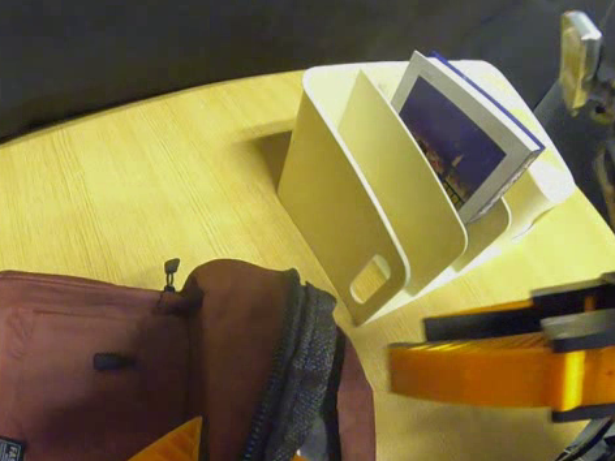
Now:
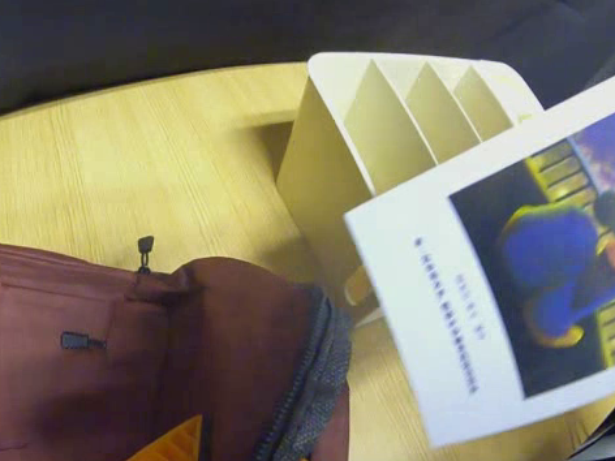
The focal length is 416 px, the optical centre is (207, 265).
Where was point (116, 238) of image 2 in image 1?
[132, 259]
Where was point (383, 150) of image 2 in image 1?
[378, 155]
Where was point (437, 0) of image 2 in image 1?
[415, 4]
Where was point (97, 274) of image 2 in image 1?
[122, 295]
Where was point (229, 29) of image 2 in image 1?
[220, 46]
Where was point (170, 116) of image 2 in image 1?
[169, 135]
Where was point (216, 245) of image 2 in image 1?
[228, 257]
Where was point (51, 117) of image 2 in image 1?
[53, 142]
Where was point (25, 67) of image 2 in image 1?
[25, 94]
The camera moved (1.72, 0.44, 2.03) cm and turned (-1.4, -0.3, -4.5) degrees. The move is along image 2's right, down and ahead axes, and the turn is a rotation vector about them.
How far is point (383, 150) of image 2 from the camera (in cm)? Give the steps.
Same point in image 1: (378, 155)
Lens distortion: too large to triangulate
Depth ≈ 38.6 cm
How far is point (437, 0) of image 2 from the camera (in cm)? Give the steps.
Same point in image 1: (415, 4)
Lens distortion: too large to triangulate
Depth ≈ 41.5 cm
